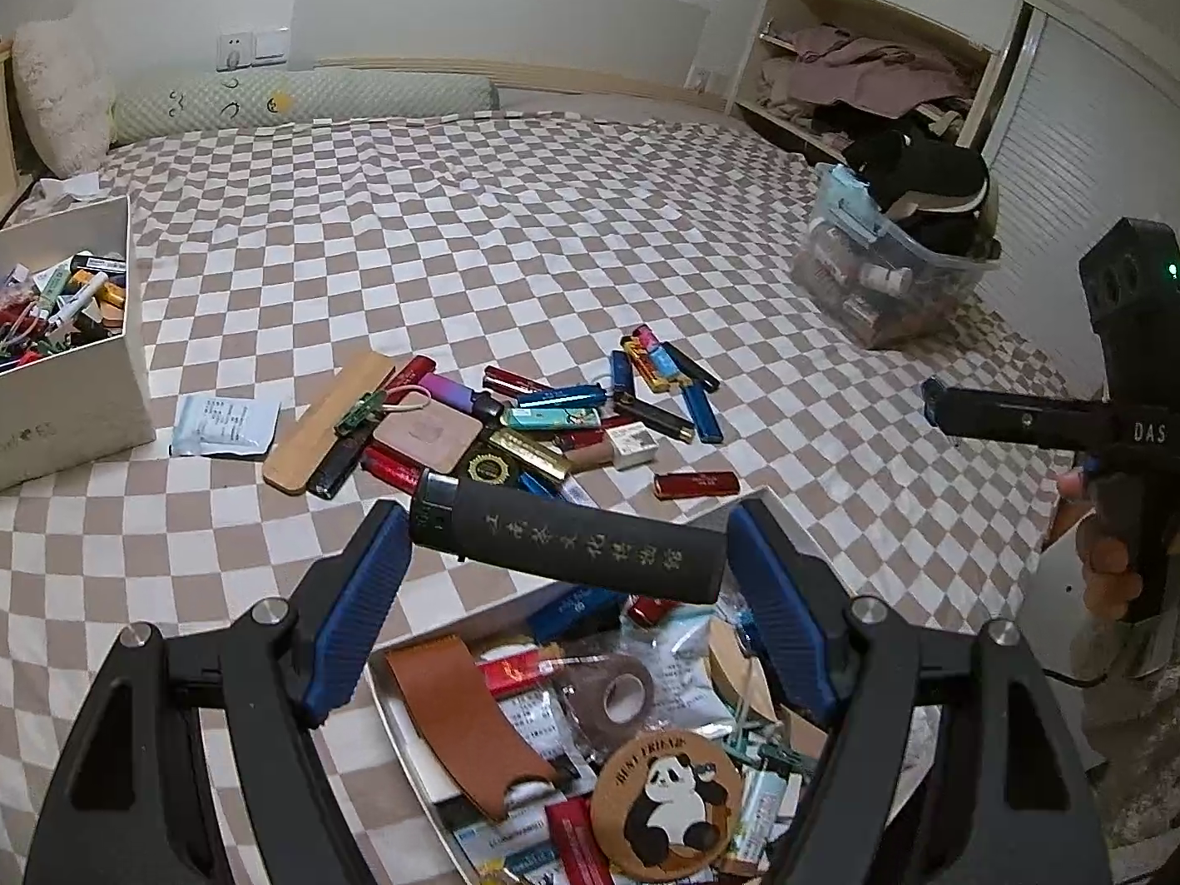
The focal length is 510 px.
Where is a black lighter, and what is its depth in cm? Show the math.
Location: (570, 539)
Edges: (559, 580), (574, 503)
Size in pixels = sqrt((574 - 559)^2 + (580 - 503)^2) = 78 px
True size ≈ 1.9 cm
Distance = focal length * true size / size in pixels = 510 * 1.9 / 78 = 12.4 cm
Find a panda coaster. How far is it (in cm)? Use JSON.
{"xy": [666, 802], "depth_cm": 20.3}
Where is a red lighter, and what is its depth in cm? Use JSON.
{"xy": [696, 484], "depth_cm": 42.8}
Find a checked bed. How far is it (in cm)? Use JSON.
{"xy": [487, 236], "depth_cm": 66.9}
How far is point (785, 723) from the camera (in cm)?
25.0
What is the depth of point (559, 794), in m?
0.21
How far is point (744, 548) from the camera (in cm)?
10.3
